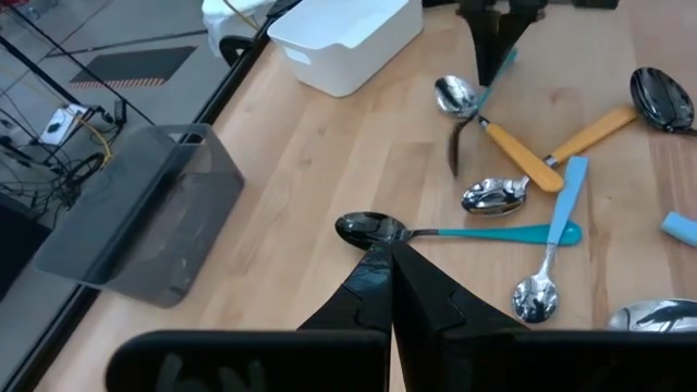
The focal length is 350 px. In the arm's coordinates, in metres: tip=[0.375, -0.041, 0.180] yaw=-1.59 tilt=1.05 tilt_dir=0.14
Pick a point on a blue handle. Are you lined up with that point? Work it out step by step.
Blue handle: at (565, 203)
Spot straight below the gripper: (435, 385)
Error right in the picture: about 0.126 m
Error up in the picture: about 0.125 m
Picture right, in the arm's axes = (cos(yaw), sin(yaw)) = (cos(-1.59), sin(-1.59)) = (-0.019, -1.000)
Picture up, in the arm's axes = (-sin(yaw), cos(yaw)) = (1.000, -0.019)
Move = error right * picture right + error up * picture up = 0.126 * (-0.019, -1.000) + 0.125 * (1.000, -0.019) = (0.123, -0.128) m
Target = tip + move = (0.375, -0.041) + (0.123, -0.128) = (0.498, -0.169) m
Distance to move = sqrt(0.123^2 + (-0.128)^2) = 0.178 m
Lined up (within 0.02 m)? 0.178 >= 0.02, so no
